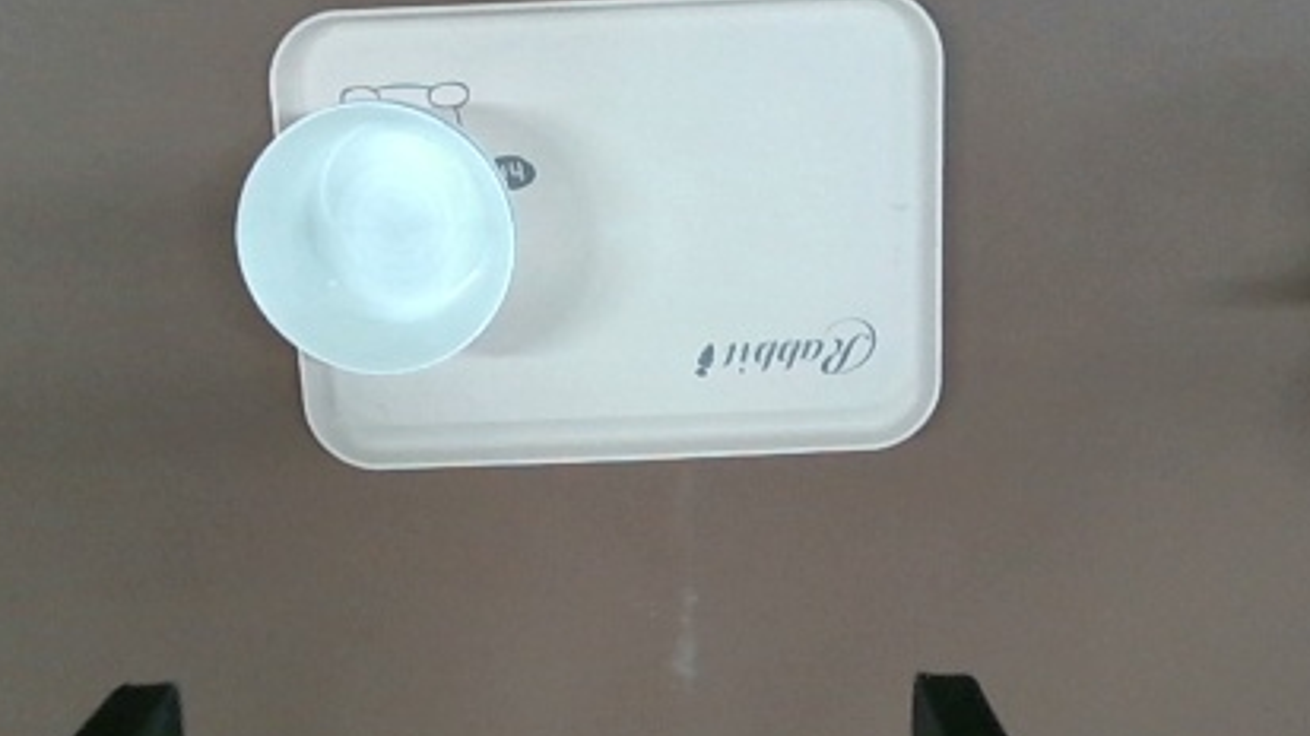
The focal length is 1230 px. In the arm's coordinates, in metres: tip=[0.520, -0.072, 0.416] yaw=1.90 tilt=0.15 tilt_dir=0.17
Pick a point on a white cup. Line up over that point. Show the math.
White cup: pixel (372, 223)
Where the gripper would land: (629, 161)
Error right in the picture ≈ -0.118 m
Error up in the picture ≈ -0.024 m
Picture right, in the arm's axes = (cos(yaw), sin(yaw)) = (cos(1.90), sin(1.90)) = (-0.323, 0.946)
Picture up, in the arm's axes = (-sin(yaw), cos(yaw)) = (-0.946, -0.323)
Move = error right × picture right + error up × picture up = -0.118 × (-0.323, 0.946) + (-0.024) × (-0.946, -0.323) = (0.061, -0.104) m
New position = tip + move = (0.520, -0.072) + (0.061, -0.104) = (0.581, -0.176) m
Distance to move = √(0.061² + (-0.104)²) = 0.121 m
Already lined up (within 0.02 m)? 0.121 ≥ 0.02, so no
